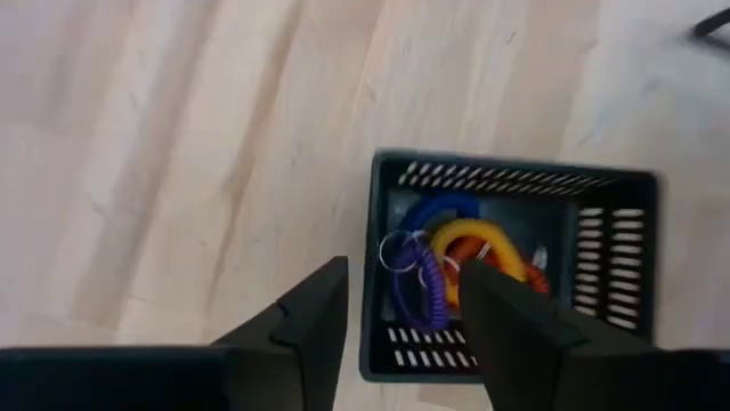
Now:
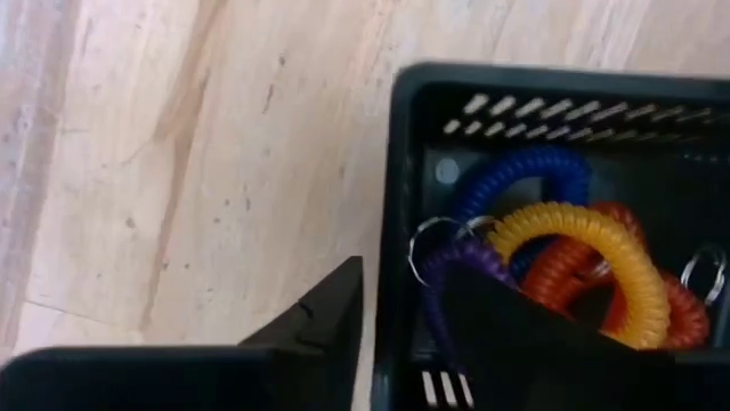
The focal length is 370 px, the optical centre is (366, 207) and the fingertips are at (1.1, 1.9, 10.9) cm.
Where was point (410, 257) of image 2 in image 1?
[380, 254]
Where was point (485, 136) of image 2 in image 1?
[420, 185]
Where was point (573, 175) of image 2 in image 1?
[469, 206]
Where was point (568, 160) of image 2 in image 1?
[466, 199]
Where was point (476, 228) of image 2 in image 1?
[418, 237]
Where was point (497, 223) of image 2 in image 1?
[427, 234]
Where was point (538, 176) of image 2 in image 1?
[453, 207]
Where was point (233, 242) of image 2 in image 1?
[267, 254]
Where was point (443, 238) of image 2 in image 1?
[398, 242]
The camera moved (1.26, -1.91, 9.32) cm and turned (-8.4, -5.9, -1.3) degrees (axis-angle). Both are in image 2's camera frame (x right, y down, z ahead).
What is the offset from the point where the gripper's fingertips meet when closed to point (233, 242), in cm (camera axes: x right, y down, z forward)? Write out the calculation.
Same point in image 1: (267, 254)
Lens distortion: small
Without the rotation = (267, 254) rotated by (8.4, 5.9, 1.3) degrees = (307, 197)
Disparity in x = 307 - 233 = 74 px
Pixels from centre = 307 - 366 = -59 px
Depth = (focal length * move right - pixels from centre * move ahead) / disparity = (370 * 1.26 - (-59) * 9.32) / 74 = (466.2 - (-549.88)) / 74 = 1016.08 / 74 = 13.7 cm
Right of the camera = (x - centre x) * depth / focal length = (233 - 366) * 13.7 / 370 = -4.9 cm
Down from the camera = (y - centre y) * depth / focal length = (242 - 207) * 13.7 / 370 = 1.3 cm
From the fingertips = (right, down, depth) - fingertips = (-4.9, 1.3, 13.7) - (1.1, 1.9, 10.9) = (-6.0, -0.6, 2.8) cm
Between the fingers? no
